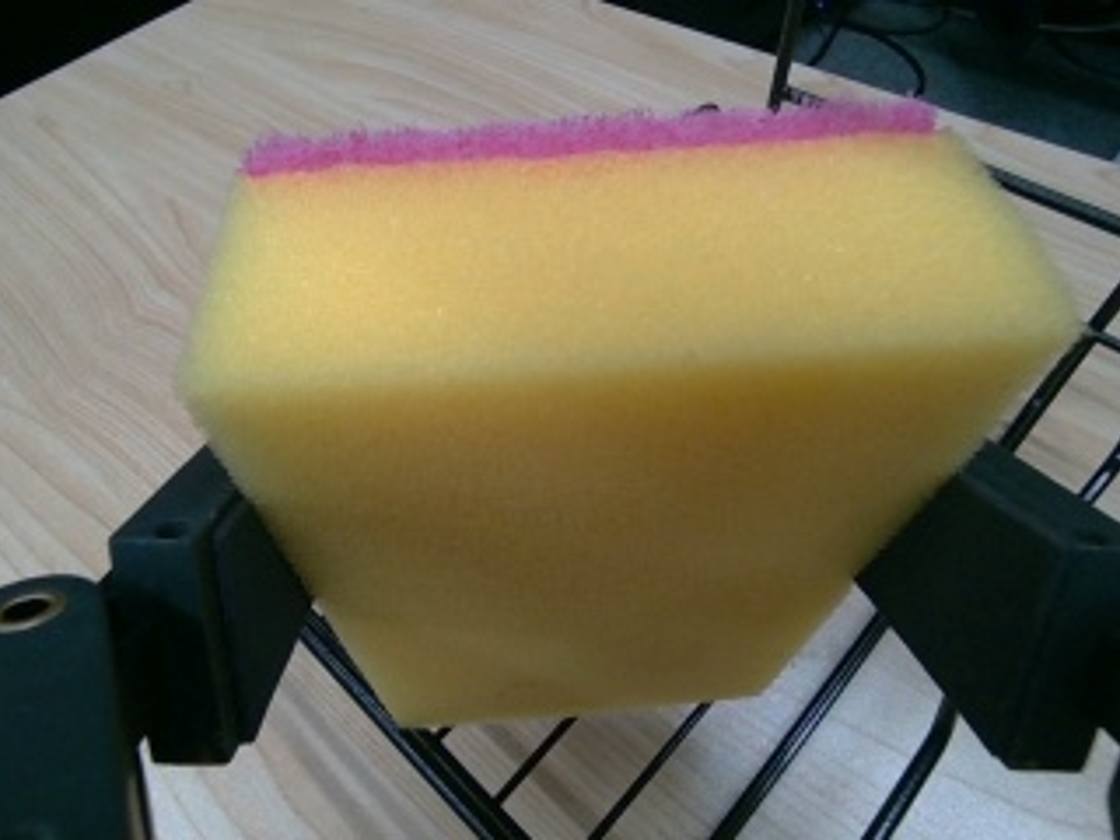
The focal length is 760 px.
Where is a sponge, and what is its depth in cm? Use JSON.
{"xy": [607, 358], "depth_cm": 5.0}
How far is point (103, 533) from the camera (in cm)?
22.9
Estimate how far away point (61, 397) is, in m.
0.264
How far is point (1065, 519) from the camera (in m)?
0.068
